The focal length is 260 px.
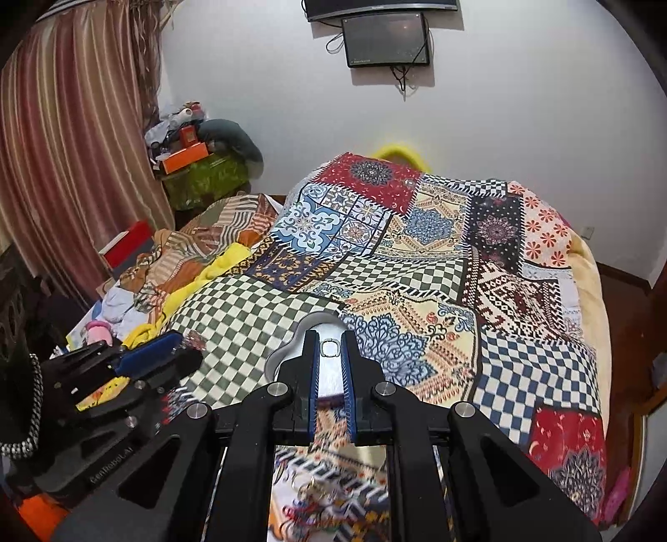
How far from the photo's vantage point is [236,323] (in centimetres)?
32.0

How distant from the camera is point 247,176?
1.73 m

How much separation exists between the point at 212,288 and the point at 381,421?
1.192 ft

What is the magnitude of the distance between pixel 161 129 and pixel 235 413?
6.633 feet

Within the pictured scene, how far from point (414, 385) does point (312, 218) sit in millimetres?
403

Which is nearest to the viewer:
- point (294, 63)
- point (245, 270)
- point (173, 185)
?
point (245, 270)

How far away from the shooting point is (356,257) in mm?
464

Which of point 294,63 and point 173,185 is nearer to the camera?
point 294,63

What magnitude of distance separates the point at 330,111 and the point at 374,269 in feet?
3.90

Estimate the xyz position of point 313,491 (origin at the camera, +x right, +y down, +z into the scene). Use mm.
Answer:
(-9, 170, 151)

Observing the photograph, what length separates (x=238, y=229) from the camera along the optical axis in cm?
95.0

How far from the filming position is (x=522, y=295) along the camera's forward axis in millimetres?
333

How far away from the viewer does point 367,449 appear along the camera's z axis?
6.86 inches

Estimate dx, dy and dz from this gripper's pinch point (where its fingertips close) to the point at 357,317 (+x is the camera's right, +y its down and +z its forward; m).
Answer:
(0.037, 0.012, 0.172)

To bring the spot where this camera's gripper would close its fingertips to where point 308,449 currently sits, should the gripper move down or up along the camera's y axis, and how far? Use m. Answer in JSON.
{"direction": "down", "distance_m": 0.112}

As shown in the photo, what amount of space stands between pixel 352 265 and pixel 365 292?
0.10 metres

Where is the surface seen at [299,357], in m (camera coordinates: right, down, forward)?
(-0.010, 0.033, 0.100)

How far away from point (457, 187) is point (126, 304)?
3.388 ft

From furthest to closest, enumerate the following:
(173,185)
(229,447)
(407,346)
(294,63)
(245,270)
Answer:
(173,185), (294,63), (245,270), (407,346), (229,447)

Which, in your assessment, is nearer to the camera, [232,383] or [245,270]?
[232,383]

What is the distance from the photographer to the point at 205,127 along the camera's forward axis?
4.047ft

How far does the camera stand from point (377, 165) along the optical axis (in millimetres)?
661

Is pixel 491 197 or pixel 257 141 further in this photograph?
pixel 257 141

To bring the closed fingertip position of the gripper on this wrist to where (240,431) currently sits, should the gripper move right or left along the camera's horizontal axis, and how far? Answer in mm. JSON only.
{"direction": "left", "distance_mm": 24}

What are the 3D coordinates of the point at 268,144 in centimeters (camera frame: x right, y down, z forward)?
(-36.9, -85.7, 150.3)

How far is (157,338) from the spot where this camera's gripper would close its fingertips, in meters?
0.12

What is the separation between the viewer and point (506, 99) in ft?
2.49
